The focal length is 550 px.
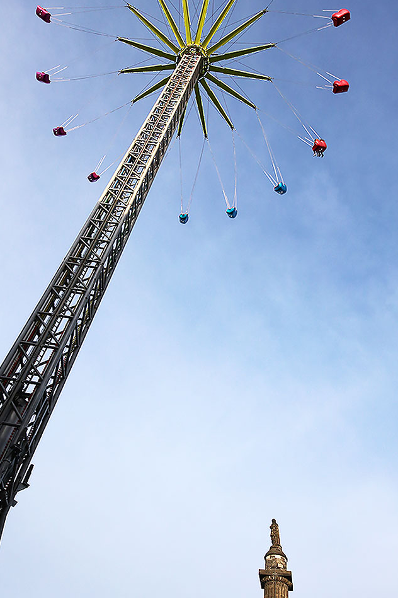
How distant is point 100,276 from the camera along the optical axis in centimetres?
1201

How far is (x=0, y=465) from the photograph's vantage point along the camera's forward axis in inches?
347

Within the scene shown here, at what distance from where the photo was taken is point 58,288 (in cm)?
1136

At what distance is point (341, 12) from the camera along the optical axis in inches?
676

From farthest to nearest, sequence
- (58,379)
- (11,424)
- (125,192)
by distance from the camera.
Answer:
(125,192), (58,379), (11,424)

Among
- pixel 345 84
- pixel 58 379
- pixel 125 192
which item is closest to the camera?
pixel 58 379

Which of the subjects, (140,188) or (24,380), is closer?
(24,380)

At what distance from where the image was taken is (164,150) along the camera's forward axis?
15528 mm

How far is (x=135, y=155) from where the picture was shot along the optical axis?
48.1 ft

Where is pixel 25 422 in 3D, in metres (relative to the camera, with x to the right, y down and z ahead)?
(-2.96, 2.09, 9.23)

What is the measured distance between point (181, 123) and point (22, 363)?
11.6 meters

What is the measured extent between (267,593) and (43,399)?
18.8 m

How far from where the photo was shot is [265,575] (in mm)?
24854

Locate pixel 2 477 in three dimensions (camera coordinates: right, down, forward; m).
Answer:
(-3.19, 2.88, 8.78)

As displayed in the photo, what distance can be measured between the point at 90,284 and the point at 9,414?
3.26m

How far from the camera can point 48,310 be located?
11.1 m

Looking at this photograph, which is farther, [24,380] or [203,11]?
[203,11]

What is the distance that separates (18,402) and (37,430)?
25.1 inches

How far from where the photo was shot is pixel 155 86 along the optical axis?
1983 cm

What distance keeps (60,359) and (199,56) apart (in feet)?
41.3

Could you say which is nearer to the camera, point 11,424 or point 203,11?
point 11,424

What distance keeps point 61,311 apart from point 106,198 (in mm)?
3667

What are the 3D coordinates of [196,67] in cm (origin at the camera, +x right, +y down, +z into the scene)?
(-11, -756, 1773)
